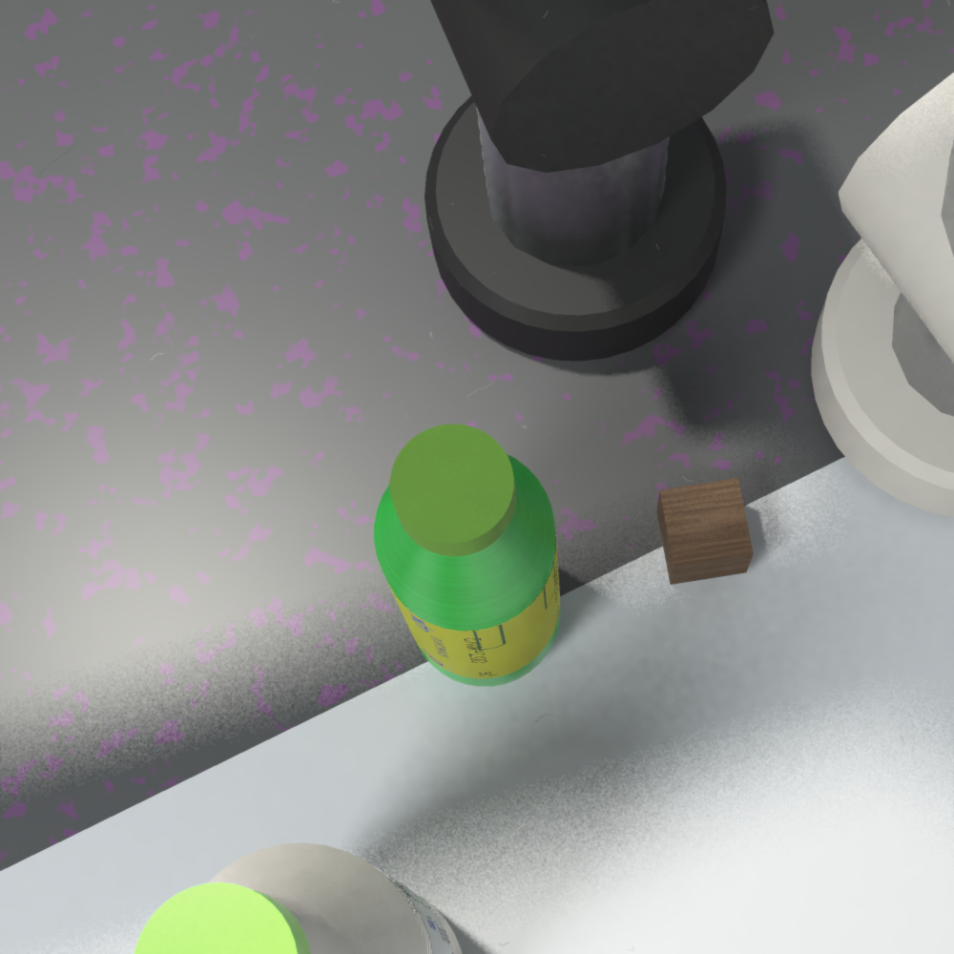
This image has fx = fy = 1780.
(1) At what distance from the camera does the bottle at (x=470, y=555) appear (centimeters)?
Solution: 44.1 cm
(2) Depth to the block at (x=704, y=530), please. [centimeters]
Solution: 54.7 cm
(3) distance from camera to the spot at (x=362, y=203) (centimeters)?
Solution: 61.3 cm
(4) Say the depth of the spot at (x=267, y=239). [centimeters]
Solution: 61.1 cm
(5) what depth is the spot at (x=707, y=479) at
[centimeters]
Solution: 57.8 cm
